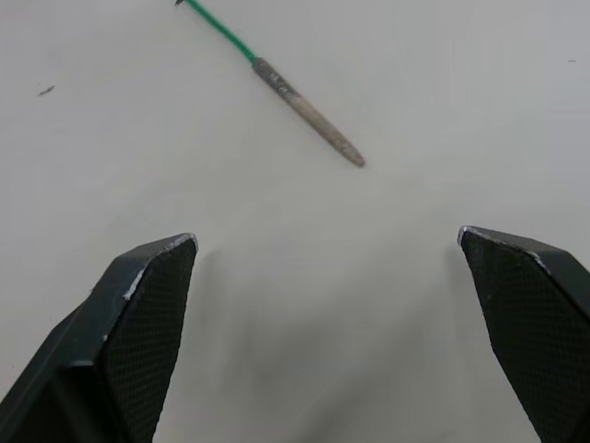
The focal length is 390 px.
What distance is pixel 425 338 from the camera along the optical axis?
0.314 feet

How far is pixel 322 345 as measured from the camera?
0.330 feet

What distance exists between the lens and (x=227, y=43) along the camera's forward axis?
0.451ft

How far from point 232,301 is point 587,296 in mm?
78

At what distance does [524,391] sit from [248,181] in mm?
86

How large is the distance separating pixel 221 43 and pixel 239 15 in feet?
0.045

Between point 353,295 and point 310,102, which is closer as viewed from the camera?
point 353,295

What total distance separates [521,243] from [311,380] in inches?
2.26

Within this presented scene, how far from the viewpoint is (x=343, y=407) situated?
0.094m

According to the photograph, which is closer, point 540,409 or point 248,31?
point 540,409

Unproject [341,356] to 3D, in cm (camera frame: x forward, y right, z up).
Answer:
(9.9, 1.2, -3.4)

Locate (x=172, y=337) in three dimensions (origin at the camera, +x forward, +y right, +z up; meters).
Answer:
(0.083, -0.026, -0.024)

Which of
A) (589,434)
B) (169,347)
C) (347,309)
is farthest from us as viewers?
(347,309)

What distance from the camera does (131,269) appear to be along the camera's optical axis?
0.070 metres

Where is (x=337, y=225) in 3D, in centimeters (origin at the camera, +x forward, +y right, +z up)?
(11.4, 1.2, -0.1)

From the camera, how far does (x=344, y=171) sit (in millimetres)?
120

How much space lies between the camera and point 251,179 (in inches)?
4.71

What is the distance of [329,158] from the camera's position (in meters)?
0.122

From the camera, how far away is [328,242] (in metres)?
0.112

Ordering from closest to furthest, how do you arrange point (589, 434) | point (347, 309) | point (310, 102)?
point (589, 434) < point (347, 309) < point (310, 102)

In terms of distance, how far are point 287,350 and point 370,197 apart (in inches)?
1.93

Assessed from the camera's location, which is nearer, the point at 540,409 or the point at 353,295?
the point at 540,409
